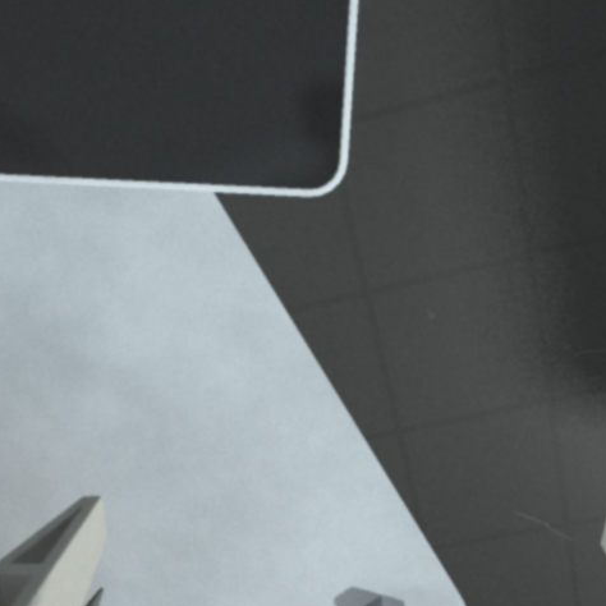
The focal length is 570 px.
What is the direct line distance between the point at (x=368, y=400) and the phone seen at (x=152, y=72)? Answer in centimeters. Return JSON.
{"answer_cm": 11.9}

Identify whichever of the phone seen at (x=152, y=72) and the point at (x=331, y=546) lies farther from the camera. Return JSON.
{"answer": "point at (x=331, y=546)"}

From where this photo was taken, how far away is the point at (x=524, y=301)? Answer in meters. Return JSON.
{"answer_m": 0.178}

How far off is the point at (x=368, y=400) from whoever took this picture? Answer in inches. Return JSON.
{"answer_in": 7.5}

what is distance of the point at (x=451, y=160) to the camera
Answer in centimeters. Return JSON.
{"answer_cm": 16.6}

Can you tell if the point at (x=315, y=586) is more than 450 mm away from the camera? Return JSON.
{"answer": false}

